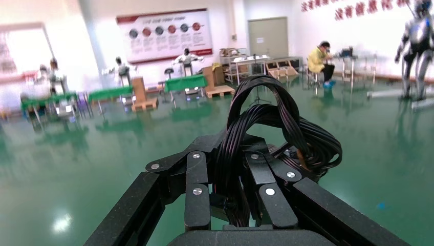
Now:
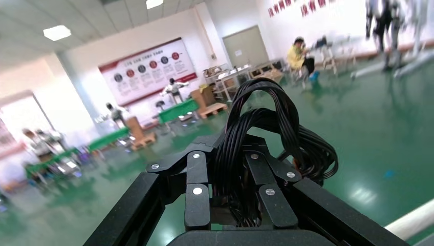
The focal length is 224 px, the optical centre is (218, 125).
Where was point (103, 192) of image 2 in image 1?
[93, 144]
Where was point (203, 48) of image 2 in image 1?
[226, 26]
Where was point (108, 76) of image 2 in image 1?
[124, 29]
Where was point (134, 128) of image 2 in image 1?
[138, 89]
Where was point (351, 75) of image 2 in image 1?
[367, 94]
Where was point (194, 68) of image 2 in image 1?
[211, 44]
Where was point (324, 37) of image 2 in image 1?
[351, 48]
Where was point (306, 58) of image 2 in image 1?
[326, 64]
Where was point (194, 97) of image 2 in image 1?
[204, 73]
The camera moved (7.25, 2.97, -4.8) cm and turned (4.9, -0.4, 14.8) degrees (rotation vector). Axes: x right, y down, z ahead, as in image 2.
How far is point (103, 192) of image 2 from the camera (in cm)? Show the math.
In image 1: (93, 144)
Lens distortion: small
With the camera's turn undone = (93, 144) rotated by (-4.9, 0.4, -14.8) degrees = (104, 195)
Disparity in y = 195 - 192 = 3 px, too small to triangulate
Estimated depth ≈ 391.3 cm
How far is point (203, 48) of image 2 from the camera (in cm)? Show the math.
In image 1: (226, 26)
Lens distortion: small
With the camera's turn undone = (226, 26) rotated by (-4.9, 0.4, -14.8) degrees = (205, 49)
Disparity in x = 205 - 203 = 2 px, too small to triangulate
Estimated depth ≈ 803.2 cm
